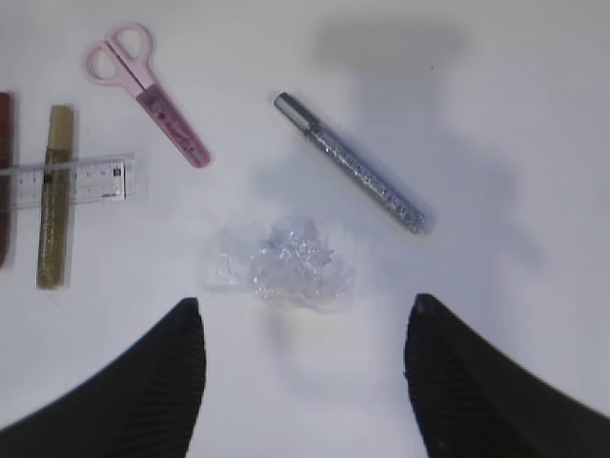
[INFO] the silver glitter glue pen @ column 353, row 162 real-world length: 13.2 cm
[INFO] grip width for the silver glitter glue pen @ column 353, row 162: 1.5 cm
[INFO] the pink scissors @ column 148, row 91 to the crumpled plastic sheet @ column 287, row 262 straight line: 15.5 cm
